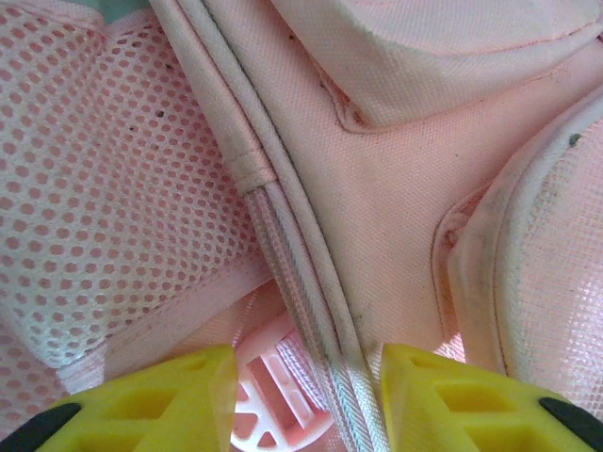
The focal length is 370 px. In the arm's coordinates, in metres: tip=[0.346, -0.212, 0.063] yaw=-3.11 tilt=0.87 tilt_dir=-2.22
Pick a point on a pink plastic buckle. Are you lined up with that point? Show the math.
Pink plastic buckle: pixel (273, 395)
Where the gripper would land if lowered straight down: (308, 363)
Error right in the picture: about -0.004 m
Error up in the picture: about -0.010 m
Picture right, in the arm's axes = (cos(yaw), sin(yaw)) = (cos(-3.11), sin(-3.11)) = (-1.000, -0.032)
Picture up, in the arm's axes = (-sin(yaw), cos(yaw)) = (0.032, -1.000)
Move = error right * picture right + error up * picture up = -0.004 * (-1.000, -0.032) + (-0.010) * (0.032, -1.000) = (0.004, 0.010) m
Goal = tip + move = (0.346, -0.212) + (0.004, 0.010) = (0.350, -0.202) m
Distance to move = sqrt(0.004^2 + 0.010^2) = 0.011 m
Lined up (within 0.02 m)? 0.011 < 0.02, so yes
